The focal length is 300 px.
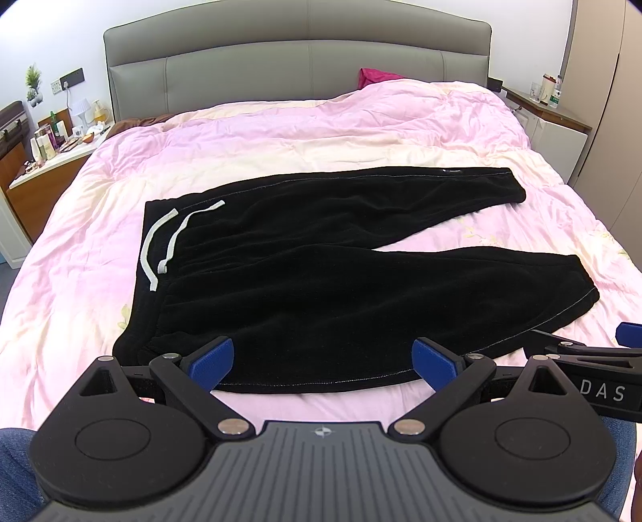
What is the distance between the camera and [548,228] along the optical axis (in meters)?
0.59

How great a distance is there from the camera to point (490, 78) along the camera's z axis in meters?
1.27

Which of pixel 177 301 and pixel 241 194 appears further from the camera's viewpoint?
pixel 241 194

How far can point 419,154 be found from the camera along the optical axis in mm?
772

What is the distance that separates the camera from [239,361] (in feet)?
1.21

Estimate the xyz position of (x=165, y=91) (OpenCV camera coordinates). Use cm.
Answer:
(-67.2, -76.9, 100.1)

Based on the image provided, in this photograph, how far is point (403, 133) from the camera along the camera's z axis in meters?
0.83

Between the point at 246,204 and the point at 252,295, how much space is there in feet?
0.81

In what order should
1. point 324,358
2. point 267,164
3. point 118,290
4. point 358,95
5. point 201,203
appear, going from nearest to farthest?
point 324,358
point 118,290
point 201,203
point 267,164
point 358,95

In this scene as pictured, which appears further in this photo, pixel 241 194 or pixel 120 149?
pixel 120 149

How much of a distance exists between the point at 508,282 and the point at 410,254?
19.0 centimetres

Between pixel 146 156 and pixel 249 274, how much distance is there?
0.63m

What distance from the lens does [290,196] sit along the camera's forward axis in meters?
0.61

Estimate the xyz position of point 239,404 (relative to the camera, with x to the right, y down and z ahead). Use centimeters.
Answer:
(-10.1, 16.8, 33.7)

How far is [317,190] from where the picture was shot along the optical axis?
62.4cm

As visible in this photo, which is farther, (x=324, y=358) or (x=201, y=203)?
(x=201, y=203)

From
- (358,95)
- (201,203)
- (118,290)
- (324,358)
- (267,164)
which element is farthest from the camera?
(358,95)

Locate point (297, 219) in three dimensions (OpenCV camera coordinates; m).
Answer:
(-0.045, -0.095, 0.571)

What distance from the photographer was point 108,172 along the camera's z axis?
0.70 m

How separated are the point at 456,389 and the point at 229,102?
51.85 inches

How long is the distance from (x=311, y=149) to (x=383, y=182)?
22.8 centimetres

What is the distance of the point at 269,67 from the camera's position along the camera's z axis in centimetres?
103.8

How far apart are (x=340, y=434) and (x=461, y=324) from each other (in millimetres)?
410
